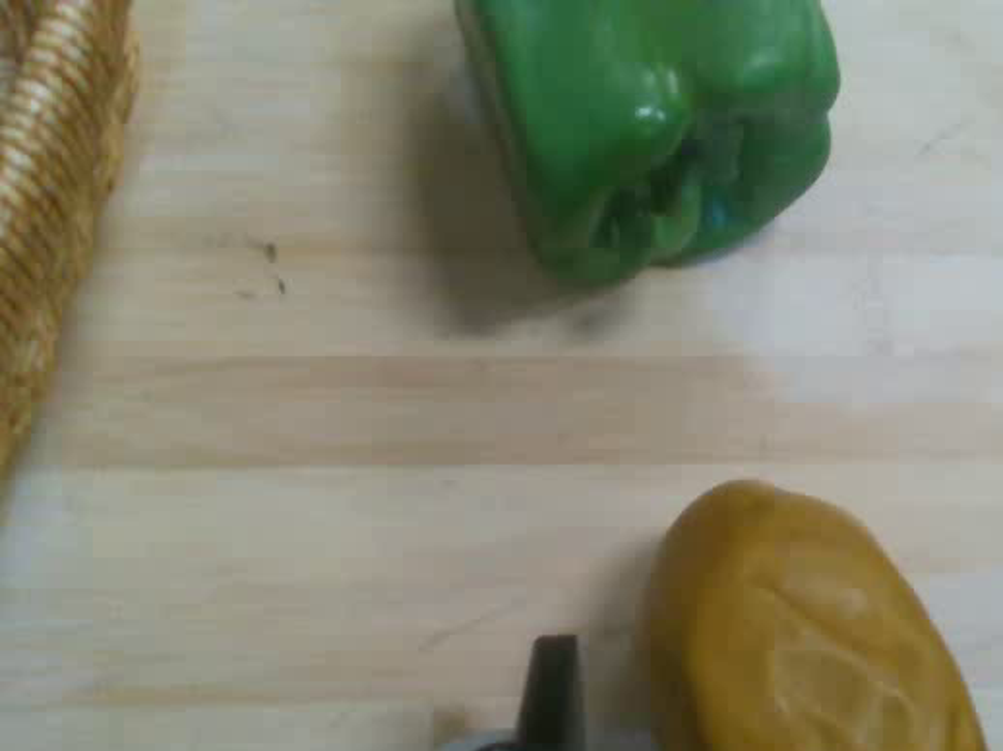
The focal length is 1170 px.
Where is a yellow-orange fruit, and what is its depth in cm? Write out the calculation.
Position in the image: (820, 672)
Edges: (648, 680), (948, 649)
Apparent size = √((948 − 648)² + (680 − 649)²) = 302 px
Actual size ≈ 5.0 cm
Depth = focal length × actual size / apparent size = 1170 × 5.0 / 302 = 19.4 cm
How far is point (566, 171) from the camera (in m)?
0.207
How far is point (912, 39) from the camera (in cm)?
28.3
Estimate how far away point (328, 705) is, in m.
0.234
